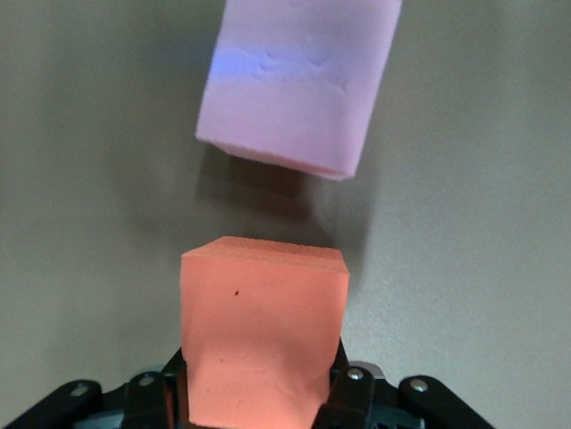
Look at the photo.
Need depth of the orange block at (263,330) from the camera. (Unit: inches) A rough figure will do.
=> Roughly 5 inches.
From this vantage point, how far off is pixel (379,131) in inches? A rough figure will do.
=> Roughly 7 inches.
Is pixel (307,138) at a shallower depth than pixel (498,65)? Return a boolean.
=> True
